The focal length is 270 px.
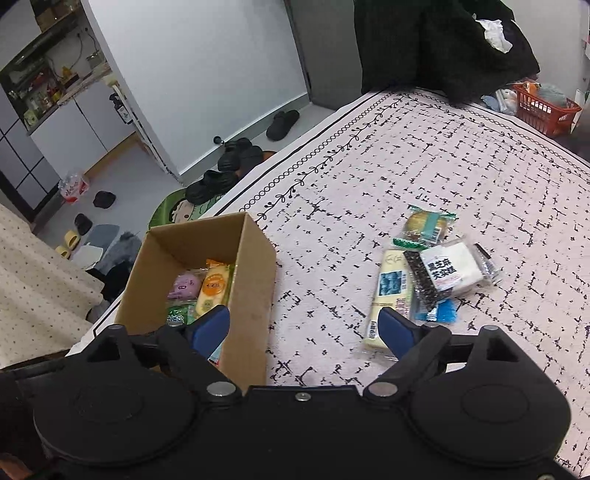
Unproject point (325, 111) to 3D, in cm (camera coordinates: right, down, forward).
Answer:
(14.0, -78.5, 151.5)

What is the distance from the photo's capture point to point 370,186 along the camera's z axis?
0.398 metres

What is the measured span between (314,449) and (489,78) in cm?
74.1

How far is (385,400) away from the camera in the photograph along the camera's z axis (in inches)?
2.07

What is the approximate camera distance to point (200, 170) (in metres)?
1.353

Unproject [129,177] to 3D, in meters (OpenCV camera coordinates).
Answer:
(-1.207, -0.456, 1.619)

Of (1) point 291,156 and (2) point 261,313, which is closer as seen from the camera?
(2) point 261,313

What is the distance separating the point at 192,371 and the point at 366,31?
2.289 feet

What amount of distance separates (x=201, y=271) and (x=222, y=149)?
1175 mm

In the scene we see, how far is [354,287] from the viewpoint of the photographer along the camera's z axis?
12.50 inches

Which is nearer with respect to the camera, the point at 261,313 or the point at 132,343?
the point at 132,343

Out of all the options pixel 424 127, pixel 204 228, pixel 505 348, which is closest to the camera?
pixel 505 348

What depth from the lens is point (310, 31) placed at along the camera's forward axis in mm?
1176

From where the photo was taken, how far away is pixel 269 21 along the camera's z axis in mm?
1119

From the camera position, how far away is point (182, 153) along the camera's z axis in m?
1.262

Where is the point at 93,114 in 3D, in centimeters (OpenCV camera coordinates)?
(-175.2, -107.8, 162.0)

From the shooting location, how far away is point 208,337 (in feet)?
0.343

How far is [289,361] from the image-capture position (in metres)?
0.283

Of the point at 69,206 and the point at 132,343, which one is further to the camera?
the point at 69,206

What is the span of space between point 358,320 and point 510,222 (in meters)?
0.249

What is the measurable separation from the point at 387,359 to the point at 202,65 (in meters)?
1.385

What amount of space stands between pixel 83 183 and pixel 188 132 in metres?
1.342

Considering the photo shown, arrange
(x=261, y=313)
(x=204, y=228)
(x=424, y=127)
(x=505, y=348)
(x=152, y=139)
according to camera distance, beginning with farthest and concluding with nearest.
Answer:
(x=152, y=139) > (x=424, y=127) > (x=204, y=228) > (x=261, y=313) > (x=505, y=348)
